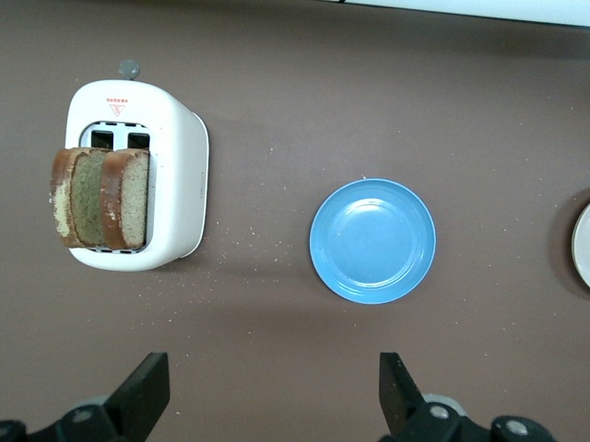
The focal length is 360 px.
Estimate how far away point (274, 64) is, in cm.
55.8
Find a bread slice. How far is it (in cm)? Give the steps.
Location: (123, 186)
Opposite edges: (121, 249), (125, 150)
Apparent size = sqrt((125 - 121)**2 + (249 - 150)**2) = 99 px
Actual size ~ 9.9 cm
Depth = focal length * actual size / apparent size = 360 * 9.9 / 99 = 36.0 cm
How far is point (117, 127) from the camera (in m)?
0.404
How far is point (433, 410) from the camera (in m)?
0.105
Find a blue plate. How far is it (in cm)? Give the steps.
Location: (373, 235)
Opposite edges: (310, 241), (435, 241)
Apparent size = 435 - 310 = 125 px
Actual size ~ 19.8 cm
Depth = focal length * actual size / apparent size = 360 * 19.8 / 125 = 57.0 cm
